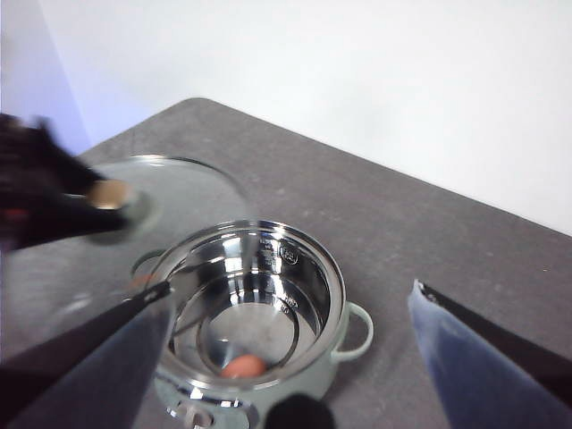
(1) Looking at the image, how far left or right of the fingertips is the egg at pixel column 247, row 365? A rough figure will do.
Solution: left by 5 cm
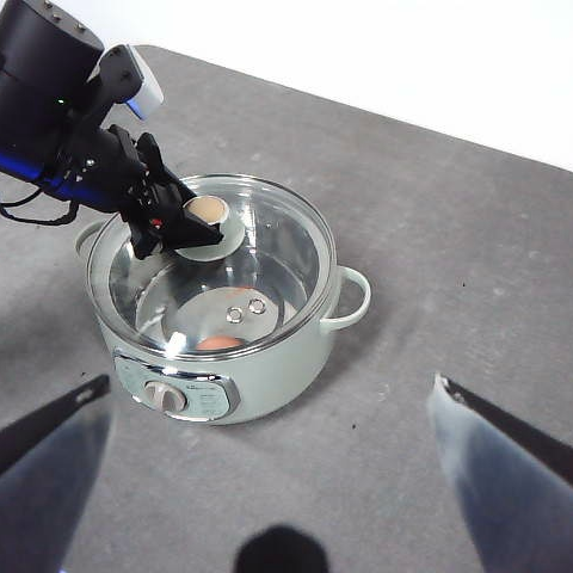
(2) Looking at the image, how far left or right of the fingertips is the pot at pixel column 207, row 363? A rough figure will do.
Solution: left by 5 cm
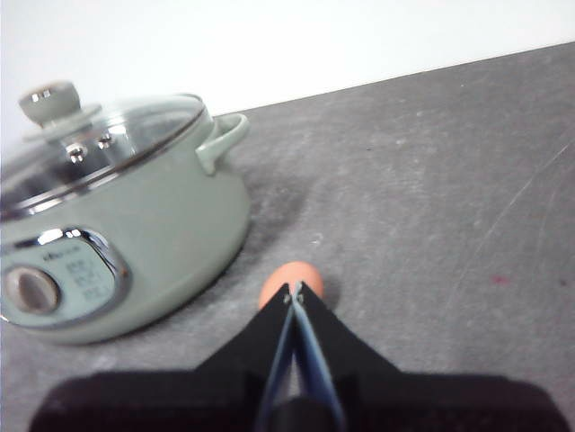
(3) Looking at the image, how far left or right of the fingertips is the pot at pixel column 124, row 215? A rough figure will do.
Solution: left by 12 cm
